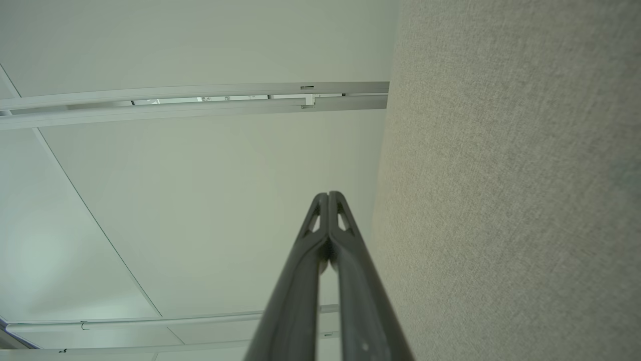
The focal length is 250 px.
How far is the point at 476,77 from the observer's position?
17.8cm

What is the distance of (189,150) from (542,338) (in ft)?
2.587

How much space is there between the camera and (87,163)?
703mm

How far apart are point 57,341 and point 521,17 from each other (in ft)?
6.310

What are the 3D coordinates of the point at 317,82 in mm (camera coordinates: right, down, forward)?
(-7, -260, 661)

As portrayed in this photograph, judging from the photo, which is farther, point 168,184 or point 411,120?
point 168,184

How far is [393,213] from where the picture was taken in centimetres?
35.4

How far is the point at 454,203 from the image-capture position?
0.209m

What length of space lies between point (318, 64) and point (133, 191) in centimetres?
67.8

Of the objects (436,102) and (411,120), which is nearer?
(436,102)

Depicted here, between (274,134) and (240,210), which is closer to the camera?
(274,134)

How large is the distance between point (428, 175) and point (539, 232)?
0.121 metres

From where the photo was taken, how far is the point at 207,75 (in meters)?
0.628

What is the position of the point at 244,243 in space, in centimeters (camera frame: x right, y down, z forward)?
(-28.3, 23.8, 92.1)

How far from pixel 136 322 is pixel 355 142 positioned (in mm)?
1257

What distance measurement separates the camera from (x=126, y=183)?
29.36 inches

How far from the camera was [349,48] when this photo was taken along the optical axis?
623mm

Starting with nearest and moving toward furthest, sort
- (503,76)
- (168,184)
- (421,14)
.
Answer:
(503,76), (421,14), (168,184)

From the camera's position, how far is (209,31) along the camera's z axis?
57.4 centimetres

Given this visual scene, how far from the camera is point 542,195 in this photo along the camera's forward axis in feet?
0.433

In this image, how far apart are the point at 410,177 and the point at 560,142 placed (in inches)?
6.79

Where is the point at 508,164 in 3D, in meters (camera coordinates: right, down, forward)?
(0.117, -0.010, 0.153)

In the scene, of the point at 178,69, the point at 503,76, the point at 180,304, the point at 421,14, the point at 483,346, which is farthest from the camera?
the point at 180,304
